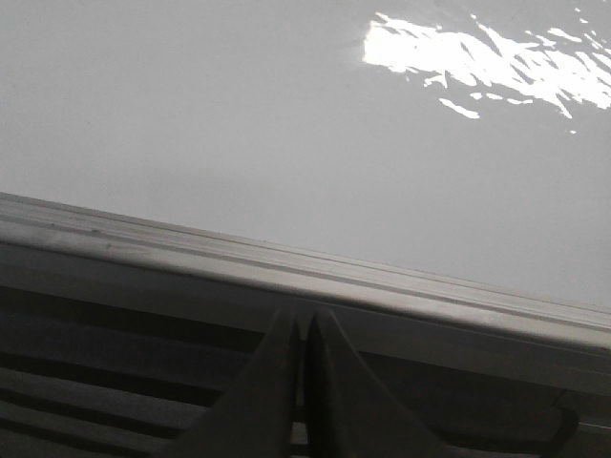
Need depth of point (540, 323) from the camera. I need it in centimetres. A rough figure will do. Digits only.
20
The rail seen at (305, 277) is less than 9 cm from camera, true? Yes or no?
no
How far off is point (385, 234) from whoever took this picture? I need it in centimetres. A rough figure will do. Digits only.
21
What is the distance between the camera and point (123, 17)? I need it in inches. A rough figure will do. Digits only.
8
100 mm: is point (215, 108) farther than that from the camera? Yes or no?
yes
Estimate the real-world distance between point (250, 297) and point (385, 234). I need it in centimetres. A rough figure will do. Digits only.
6
